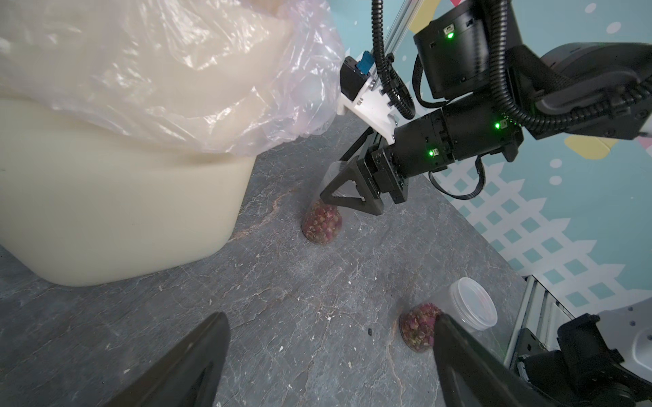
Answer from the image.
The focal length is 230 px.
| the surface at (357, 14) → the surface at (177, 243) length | 27.5 inches. |
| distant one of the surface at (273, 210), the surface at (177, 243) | The surface at (273, 210). |
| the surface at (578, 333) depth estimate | 12.7 inches. |
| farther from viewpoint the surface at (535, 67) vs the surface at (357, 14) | The surface at (357, 14). |
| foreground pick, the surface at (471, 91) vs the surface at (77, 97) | The surface at (77, 97). |
